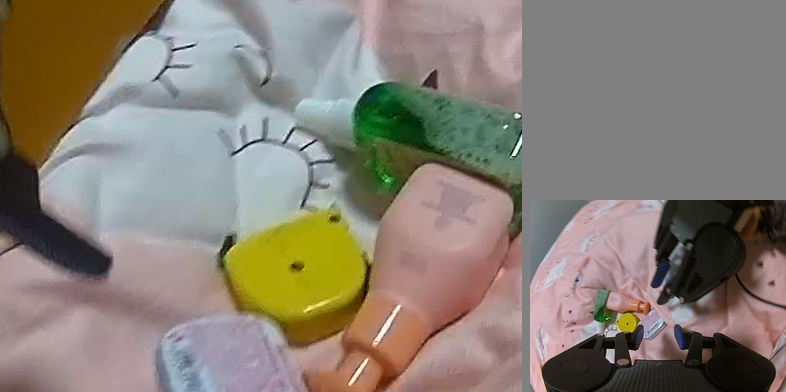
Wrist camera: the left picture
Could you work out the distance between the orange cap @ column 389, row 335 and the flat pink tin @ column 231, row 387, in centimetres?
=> 6 centimetres
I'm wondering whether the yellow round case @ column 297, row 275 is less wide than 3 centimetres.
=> no
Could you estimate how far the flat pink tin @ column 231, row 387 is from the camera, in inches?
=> 9 inches
